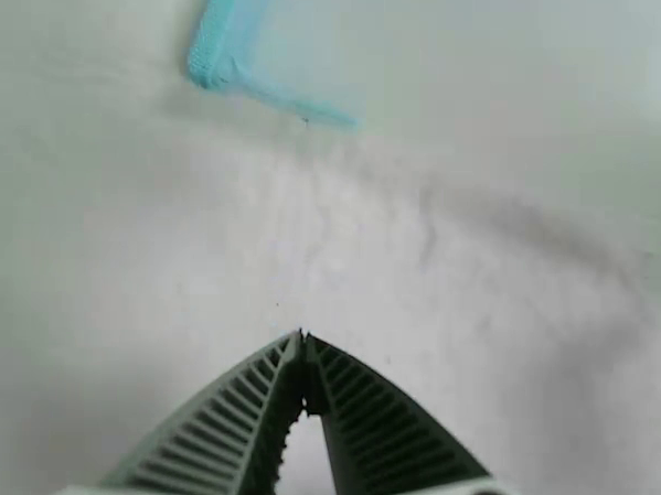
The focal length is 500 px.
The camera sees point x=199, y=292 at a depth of 20 cm.
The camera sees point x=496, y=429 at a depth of 20 cm.
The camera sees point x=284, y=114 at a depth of 19 cm.
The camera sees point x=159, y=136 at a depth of 20 cm.
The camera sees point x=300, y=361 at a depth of 12 cm.
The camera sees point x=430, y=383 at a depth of 20 cm.
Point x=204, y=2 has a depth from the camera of 19 cm.
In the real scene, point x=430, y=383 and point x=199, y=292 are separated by 10 cm, point to point.
